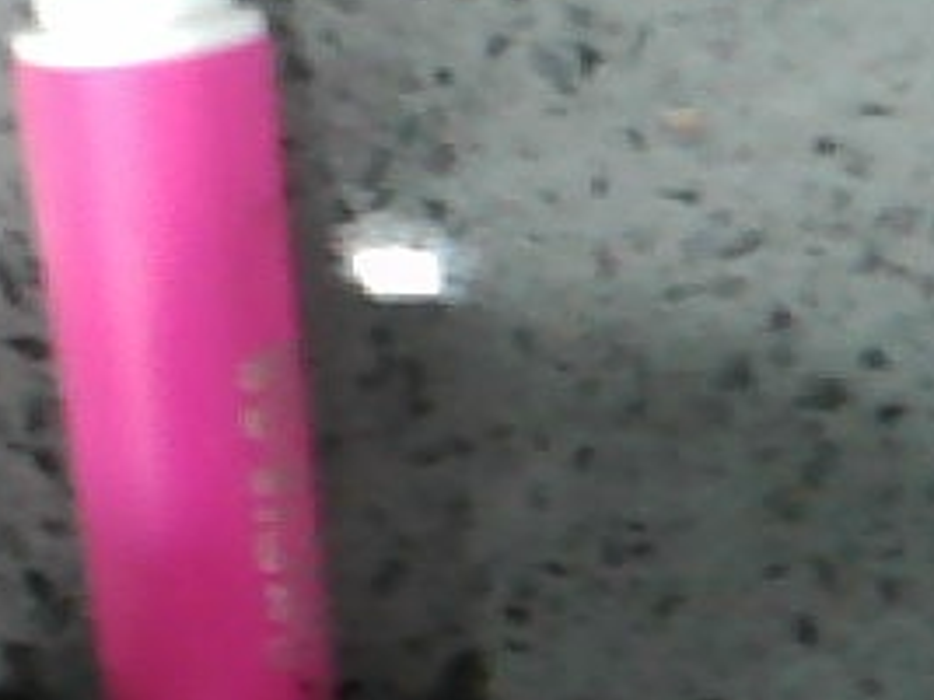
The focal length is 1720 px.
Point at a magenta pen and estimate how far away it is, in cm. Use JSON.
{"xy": [141, 64], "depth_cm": 10.0}
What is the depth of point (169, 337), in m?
0.104
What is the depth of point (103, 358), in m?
0.106
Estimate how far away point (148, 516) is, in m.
0.108
